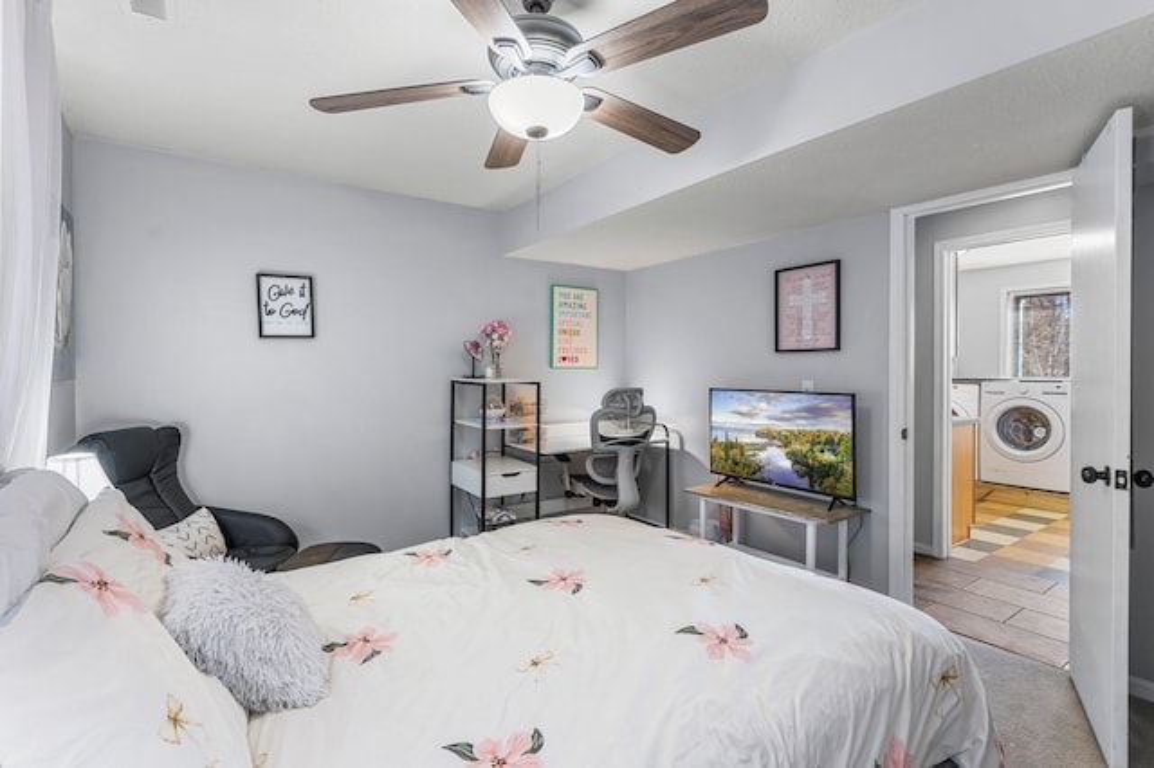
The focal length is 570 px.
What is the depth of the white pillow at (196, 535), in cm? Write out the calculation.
Opposite edges: (168, 550), (218, 523)
Actual size ≈ 23.9 cm
Size in the image = √((218 - 168)² + (550 - 523)²) = 57 px
Distance = focal length × actual size / size in the image = 570 × 23.9 / 57 = 239.0 cm
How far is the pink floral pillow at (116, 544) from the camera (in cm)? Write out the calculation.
Opposite edges: (53, 550), (165, 593)
Actual size ≈ 27.2 cm
Size in the image = √((165 - 53)² + (593 - 550)²) = 120 px
Distance = focal length × actual size / size in the image = 570 × 27.2 / 120 = 129.2 cm
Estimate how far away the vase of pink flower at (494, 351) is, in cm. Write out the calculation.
Opposite edges: (500, 319), (487, 377)
Actual size ≈ 39.5 cm
Size in the image = √((500 - 487)² + (377 - 319)²) = 59 px
Distance = focal length × actual size / size in the image = 570 × 39.5 / 59 = 381.6 cm
